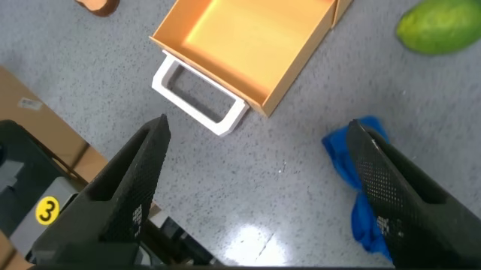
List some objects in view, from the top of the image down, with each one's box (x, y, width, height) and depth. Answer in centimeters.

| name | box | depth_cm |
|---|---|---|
| green papaya | [396, 0, 85, 55] | 26.6 |
| blue cloth | [322, 116, 70, 144] | 26.6 |

